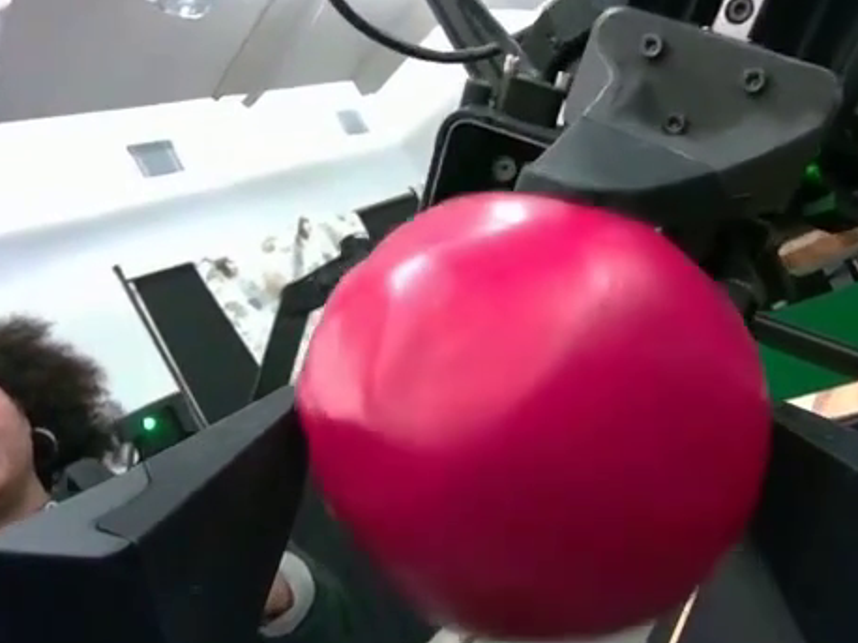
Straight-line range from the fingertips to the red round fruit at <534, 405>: 3.2 cm.
